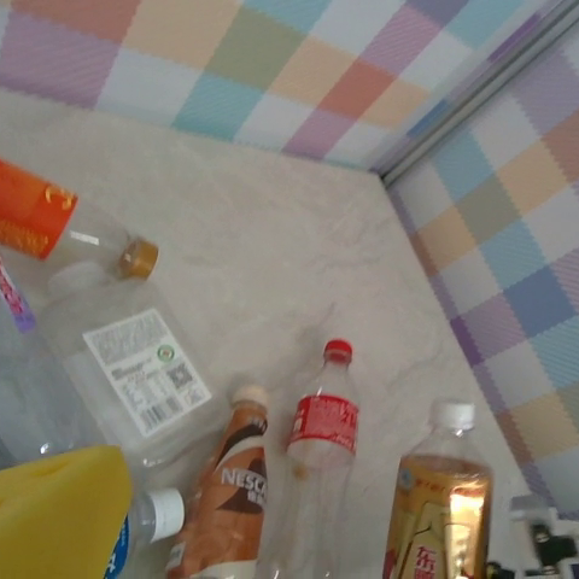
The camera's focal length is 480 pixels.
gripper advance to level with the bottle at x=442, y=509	0.144m
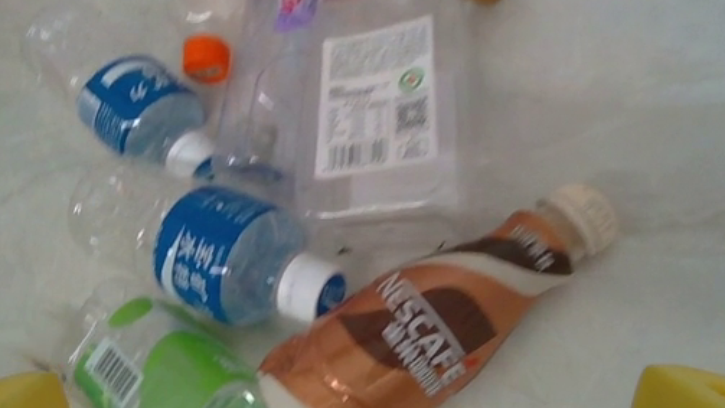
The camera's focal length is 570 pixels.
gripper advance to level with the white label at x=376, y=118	0.192m
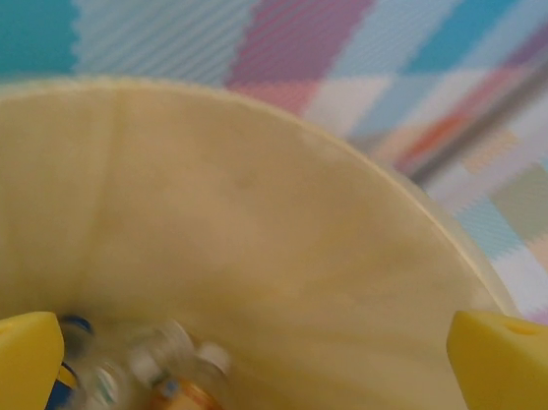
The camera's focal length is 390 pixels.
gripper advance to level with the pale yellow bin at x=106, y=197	0.112m
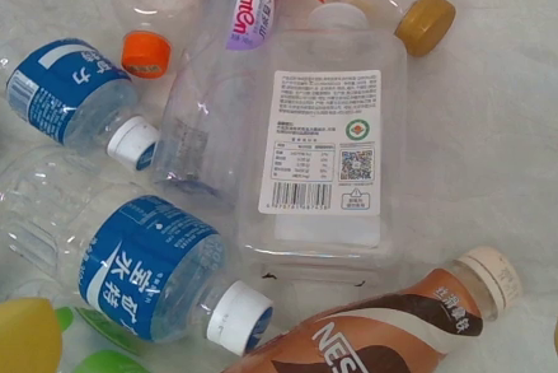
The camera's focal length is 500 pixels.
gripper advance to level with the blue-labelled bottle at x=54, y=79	0.209m
